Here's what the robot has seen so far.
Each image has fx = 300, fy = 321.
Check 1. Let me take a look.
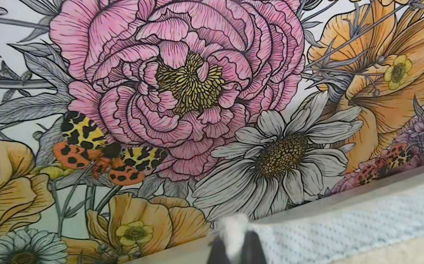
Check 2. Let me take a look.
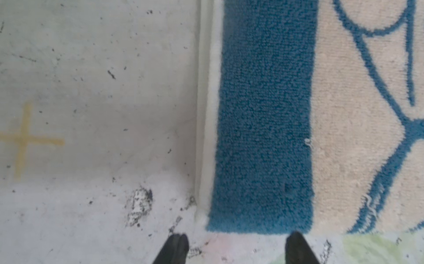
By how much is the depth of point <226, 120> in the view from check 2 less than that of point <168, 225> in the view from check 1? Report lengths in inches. 17.1
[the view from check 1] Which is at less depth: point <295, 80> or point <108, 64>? point <108, 64>
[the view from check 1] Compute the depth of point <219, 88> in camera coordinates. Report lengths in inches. 17.3
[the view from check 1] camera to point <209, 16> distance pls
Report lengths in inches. 14.7
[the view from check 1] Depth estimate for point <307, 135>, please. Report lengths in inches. 21.2
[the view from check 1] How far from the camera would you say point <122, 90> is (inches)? 16.0
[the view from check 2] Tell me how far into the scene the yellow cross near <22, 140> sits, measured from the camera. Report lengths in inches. 5.7
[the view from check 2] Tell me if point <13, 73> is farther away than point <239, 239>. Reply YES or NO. NO
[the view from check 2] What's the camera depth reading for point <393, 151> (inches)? 6.0
